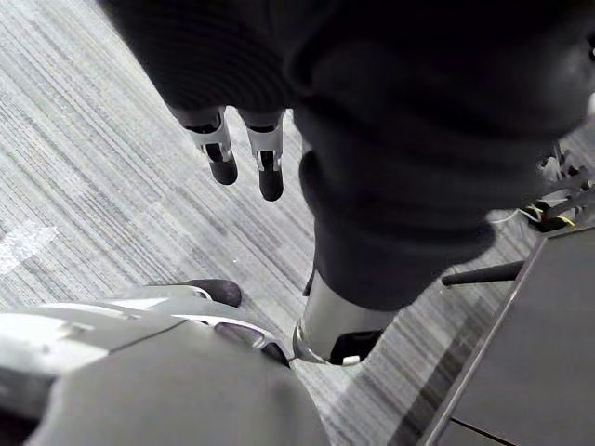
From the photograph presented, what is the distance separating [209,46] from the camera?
0.066m

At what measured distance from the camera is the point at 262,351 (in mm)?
169

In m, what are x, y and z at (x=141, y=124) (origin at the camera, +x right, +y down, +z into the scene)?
(-0.336, -0.227, 0.577)

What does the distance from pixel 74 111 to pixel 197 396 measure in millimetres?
677

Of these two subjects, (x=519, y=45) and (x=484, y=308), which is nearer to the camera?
(x=519, y=45)

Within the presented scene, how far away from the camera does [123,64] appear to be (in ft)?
1.935

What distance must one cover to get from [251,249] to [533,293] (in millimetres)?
482

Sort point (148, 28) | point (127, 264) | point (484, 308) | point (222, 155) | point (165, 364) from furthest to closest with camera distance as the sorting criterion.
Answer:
point (484, 308) > point (127, 264) > point (222, 155) > point (165, 364) > point (148, 28)

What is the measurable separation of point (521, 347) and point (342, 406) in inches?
13.79

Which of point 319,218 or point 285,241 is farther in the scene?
point 285,241

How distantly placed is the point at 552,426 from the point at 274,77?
0.394 metres

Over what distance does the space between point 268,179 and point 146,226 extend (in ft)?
1.426

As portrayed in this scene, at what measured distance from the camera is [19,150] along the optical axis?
515 millimetres

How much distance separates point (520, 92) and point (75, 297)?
0.641m

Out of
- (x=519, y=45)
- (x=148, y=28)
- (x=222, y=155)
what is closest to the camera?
(x=519, y=45)

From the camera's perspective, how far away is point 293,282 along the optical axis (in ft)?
1.939

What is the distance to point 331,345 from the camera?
0.374 ft

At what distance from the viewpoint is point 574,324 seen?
333 mm

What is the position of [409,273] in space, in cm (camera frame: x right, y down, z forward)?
(2.9, 1.1, 7.7)

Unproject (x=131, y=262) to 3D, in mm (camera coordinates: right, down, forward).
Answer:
(-324, 53, 525)

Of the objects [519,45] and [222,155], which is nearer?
[519,45]

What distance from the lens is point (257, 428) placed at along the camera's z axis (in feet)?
0.383

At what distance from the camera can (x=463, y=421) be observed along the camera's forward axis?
0.352m
